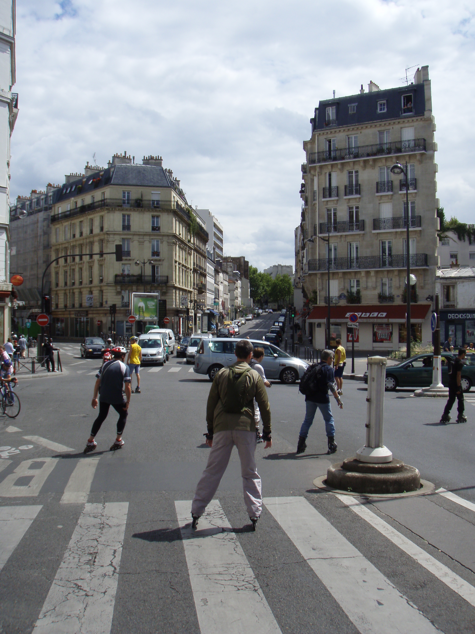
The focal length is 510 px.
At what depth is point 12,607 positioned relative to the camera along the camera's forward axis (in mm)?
3432

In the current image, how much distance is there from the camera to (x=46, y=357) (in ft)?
80.1

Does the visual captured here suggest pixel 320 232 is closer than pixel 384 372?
No

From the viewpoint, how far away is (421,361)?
18.4 meters

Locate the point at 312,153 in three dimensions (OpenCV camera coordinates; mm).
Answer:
(6050, -13230, 41625)

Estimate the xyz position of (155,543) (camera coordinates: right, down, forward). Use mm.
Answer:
(-718, 1979, 4480)

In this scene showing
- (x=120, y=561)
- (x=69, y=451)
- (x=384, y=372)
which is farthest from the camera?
(x=69, y=451)

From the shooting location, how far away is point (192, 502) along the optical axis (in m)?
5.39

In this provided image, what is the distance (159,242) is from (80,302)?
12.3 metres

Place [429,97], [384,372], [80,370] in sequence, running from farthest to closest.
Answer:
[429,97] > [80,370] > [384,372]

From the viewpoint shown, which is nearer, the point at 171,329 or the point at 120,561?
the point at 120,561

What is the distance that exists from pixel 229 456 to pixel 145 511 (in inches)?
42.3

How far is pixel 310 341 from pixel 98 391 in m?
44.3

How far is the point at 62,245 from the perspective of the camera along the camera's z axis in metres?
65.2

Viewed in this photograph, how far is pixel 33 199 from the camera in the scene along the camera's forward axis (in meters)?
76.7

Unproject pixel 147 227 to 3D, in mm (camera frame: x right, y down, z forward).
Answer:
(-10241, -10194, 58625)

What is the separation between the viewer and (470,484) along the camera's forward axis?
6.47 metres

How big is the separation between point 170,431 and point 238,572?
5998 millimetres

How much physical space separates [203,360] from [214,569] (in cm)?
1568

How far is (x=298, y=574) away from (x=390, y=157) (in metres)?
39.8

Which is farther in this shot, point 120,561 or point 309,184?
point 309,184

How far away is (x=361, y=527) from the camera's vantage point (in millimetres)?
4934

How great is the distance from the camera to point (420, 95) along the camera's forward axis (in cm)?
3966
